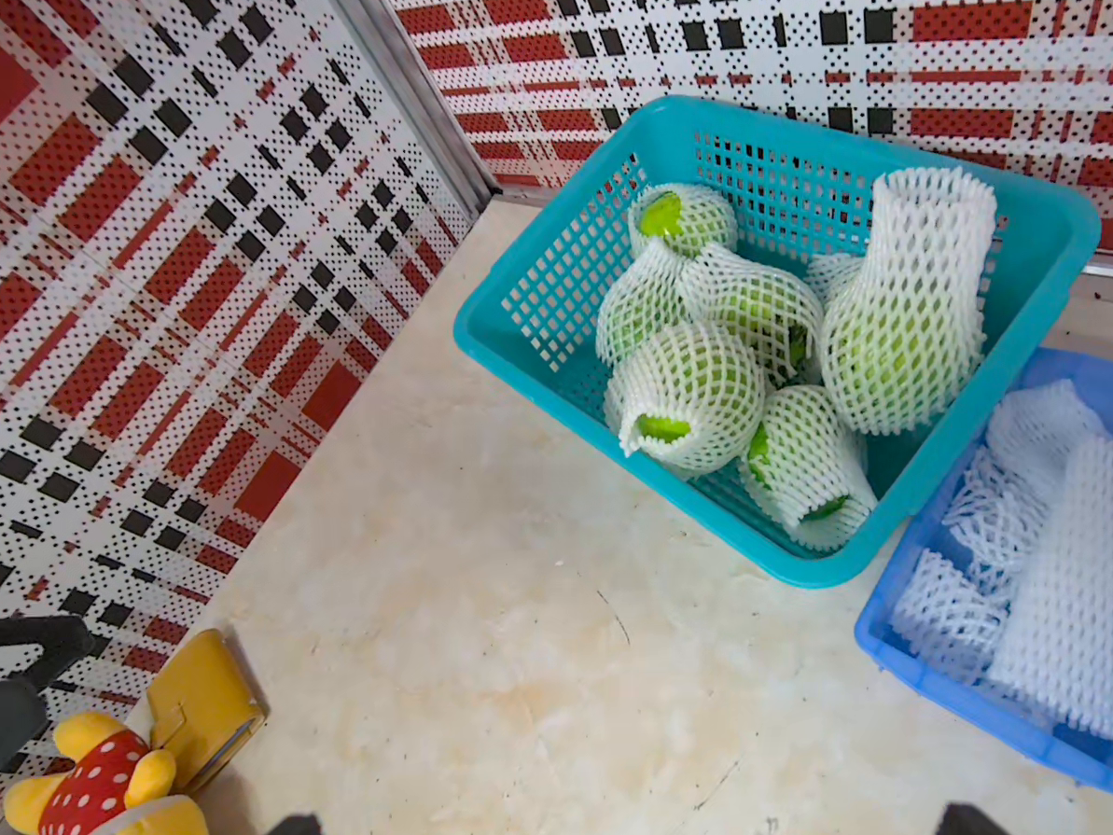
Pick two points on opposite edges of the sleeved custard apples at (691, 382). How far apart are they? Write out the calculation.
True span ~ 8.1 cm
Edges: (661, 464), (714, 325)
Span in pixels = sqrt((714 - 661)**2 + (464 - 325)**2) = 149 px
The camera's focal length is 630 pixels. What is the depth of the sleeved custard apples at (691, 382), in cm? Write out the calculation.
Depth = focal length * true span / span in pixels = 630 * 8.1 / 149 = 34.2 cm
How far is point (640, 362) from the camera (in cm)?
36.5
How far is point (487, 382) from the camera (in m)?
0.60
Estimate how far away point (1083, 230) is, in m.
0.33
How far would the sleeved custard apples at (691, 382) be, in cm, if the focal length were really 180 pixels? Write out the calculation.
Depth = focal length * true span / span in pixels = 180 * 8.1 / 149 = 9.8 cm
